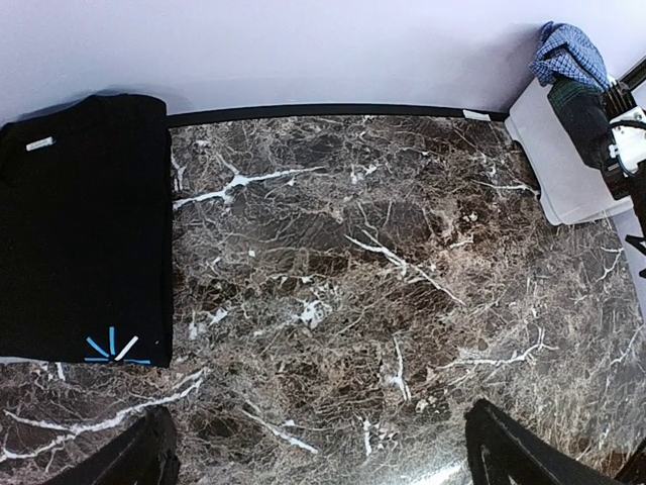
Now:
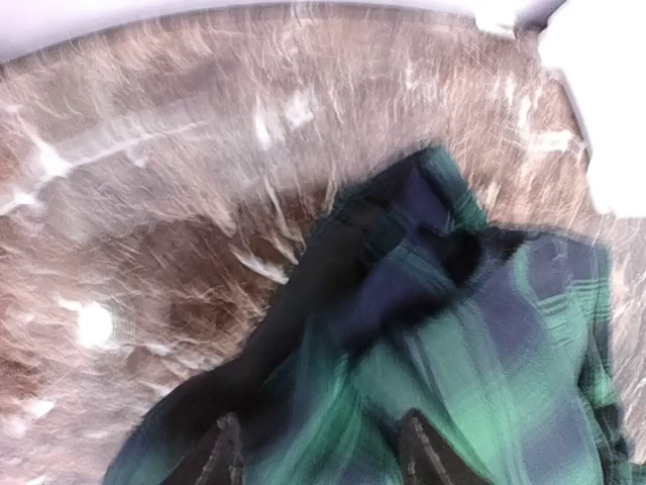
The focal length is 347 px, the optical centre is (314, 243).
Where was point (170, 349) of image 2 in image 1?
[308, 278]
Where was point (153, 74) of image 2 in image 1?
[291, 138]
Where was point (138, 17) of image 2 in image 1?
[274, 104]
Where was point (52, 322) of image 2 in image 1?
[234, 262]
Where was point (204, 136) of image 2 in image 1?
[323, 174]
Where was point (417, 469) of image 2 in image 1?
on the gripper
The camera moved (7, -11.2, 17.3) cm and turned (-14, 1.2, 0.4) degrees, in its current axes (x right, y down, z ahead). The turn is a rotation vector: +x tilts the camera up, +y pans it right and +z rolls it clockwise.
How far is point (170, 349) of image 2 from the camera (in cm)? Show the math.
In image 1: (308, 278)
Lens distortion: too large to triangulate
Estimated depth ≈ 18.3 cm
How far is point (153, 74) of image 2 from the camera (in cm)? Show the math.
In image 1: (291, 138)
Lens distortion: too large to triangulate
Estimated depth ≈ 19.5 cm
